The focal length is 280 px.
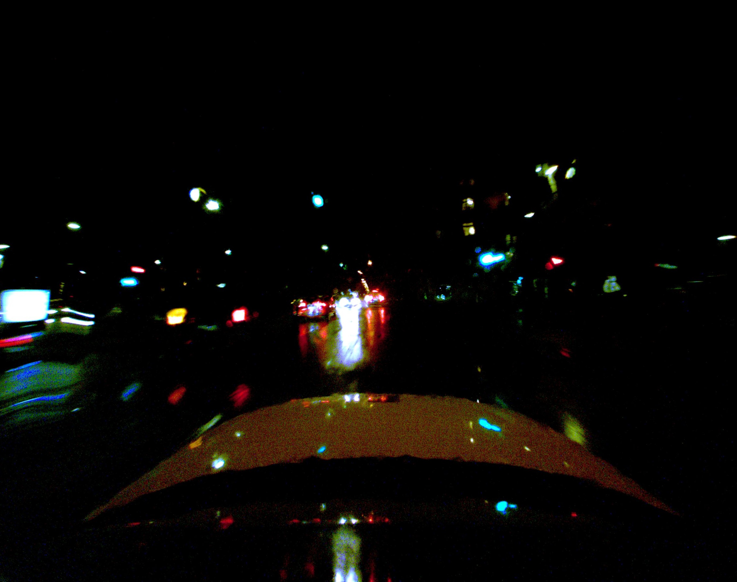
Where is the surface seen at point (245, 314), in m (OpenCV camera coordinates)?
(-3.31, 0.65, 7.11)

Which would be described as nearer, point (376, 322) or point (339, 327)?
point (339, 327)

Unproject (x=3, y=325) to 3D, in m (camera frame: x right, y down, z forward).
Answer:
(-6.53, 0.63, 4.86)

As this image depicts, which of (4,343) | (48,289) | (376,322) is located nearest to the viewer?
(4,343)

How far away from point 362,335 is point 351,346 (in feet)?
5.25

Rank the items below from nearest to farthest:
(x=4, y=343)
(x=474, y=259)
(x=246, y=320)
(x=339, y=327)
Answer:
1. (x=4, y=343)
2. (x=246, y=320)
3. (x=339, y=327)
4. (x=474, y=259)

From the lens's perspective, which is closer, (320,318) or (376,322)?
(376,322)

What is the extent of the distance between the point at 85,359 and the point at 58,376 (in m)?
1.97

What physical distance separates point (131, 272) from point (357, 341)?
11373mm

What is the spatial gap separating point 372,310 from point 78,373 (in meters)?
27.8

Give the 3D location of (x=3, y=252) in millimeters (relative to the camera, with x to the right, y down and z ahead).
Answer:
(-16276, -1618, 12131)

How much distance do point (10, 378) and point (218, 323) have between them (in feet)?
10.7

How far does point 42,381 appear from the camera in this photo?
530 centimetres

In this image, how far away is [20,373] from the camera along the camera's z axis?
15.9 ft

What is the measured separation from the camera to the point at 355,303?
121 feet

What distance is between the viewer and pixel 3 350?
15.4ft

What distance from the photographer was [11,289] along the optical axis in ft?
47.8

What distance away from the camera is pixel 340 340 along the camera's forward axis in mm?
8320

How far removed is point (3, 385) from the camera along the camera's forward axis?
464cm

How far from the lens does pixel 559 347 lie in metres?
6.37

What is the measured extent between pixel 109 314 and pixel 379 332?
1201 cm

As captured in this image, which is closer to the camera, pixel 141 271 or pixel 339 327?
pixel 339 327

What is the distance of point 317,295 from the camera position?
16.5 metres
